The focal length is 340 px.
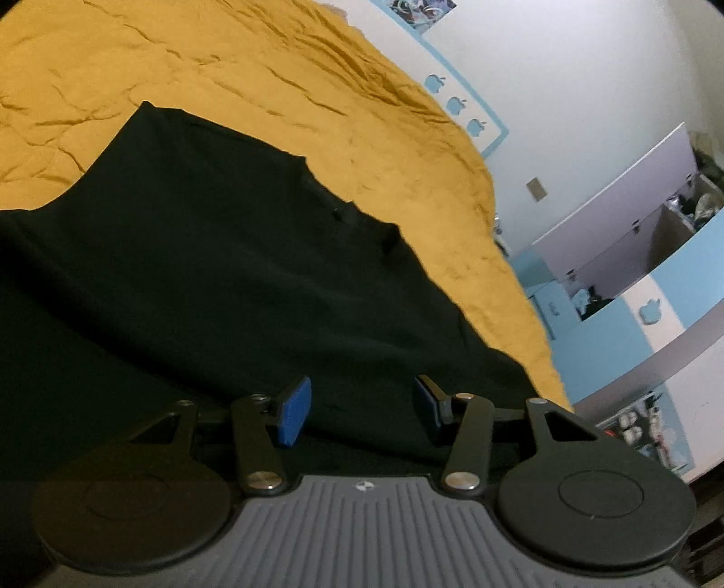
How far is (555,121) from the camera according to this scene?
1.580 m

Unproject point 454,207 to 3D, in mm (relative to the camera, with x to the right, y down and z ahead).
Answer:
(301, -309, 1066)

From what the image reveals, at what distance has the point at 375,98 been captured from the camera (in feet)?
4.064

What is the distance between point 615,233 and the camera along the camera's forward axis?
1.591m

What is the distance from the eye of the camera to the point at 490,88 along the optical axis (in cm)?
152.0

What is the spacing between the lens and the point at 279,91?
0.575 m

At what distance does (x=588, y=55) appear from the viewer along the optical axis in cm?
124.4

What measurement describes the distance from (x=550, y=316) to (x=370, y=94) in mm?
1536

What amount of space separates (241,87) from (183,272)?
43.9cm

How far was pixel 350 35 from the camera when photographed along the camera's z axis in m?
1.136

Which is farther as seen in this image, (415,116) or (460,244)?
(415,116)

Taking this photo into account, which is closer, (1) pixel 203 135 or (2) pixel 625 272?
(1) pixel 203 135

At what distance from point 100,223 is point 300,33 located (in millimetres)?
1306

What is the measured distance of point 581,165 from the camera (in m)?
1.725

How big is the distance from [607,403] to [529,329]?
1191 mm

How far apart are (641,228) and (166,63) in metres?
2.330

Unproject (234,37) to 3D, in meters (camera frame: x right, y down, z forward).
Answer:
(-0.325, -0.660, 0.610)

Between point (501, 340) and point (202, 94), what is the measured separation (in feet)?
2.061

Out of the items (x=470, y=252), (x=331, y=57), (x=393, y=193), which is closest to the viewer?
(x=393, y=193)

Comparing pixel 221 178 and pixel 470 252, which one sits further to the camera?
pixel 470 252

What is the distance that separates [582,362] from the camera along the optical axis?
1.467m

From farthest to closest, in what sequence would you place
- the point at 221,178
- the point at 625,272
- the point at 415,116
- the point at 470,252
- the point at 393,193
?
the point at 625,272 → the point at 415,116 → the point at 470,252 → the point at 393,193 → the point at 221,178

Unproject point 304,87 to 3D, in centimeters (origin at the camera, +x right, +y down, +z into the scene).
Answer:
(-15.5, -55.9, 75.2)
